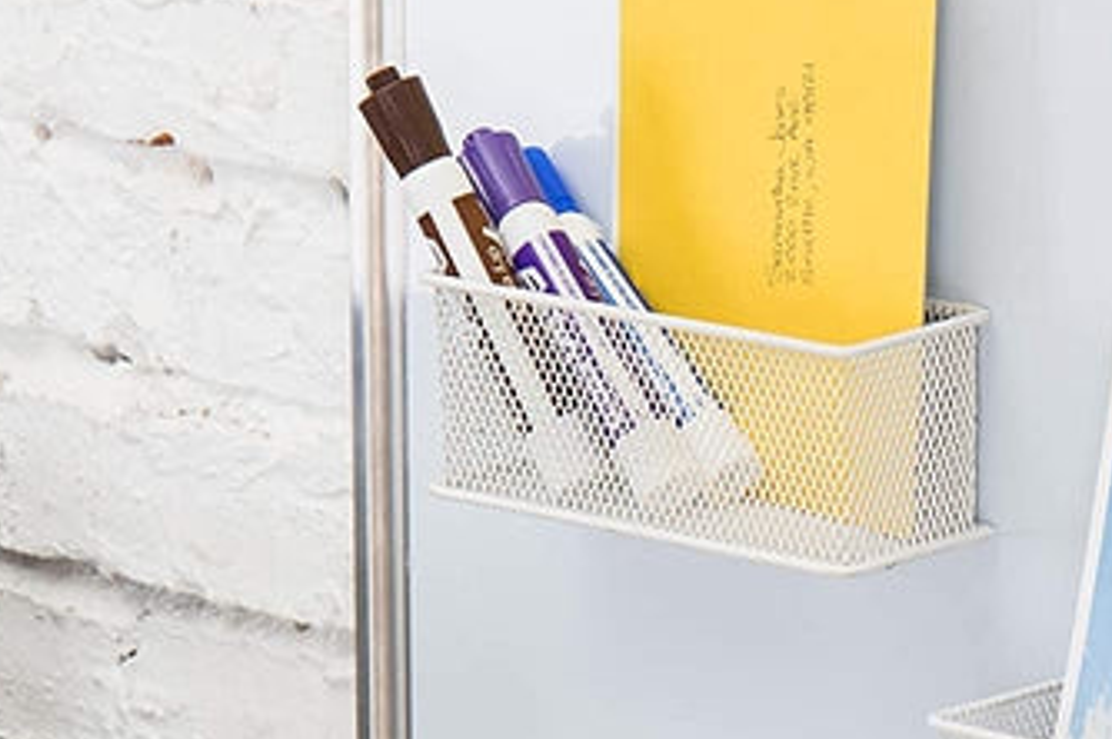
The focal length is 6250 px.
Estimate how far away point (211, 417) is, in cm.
192.5
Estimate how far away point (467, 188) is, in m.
1.748
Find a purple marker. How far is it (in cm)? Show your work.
Location: (580, 337)
Edges: (477, 128), (680, 507)
Apparent size = √((680 - 477)² + (507 - 128)²) = 430 px
True size ≈ 11.8 cm
Depth = focal length × true size / apparent size = 6250 × 11.8 / 430 = 171.5 cm
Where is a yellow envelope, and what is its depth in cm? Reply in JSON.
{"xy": [777, 134], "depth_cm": 172.2}
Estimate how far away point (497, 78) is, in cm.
179.1
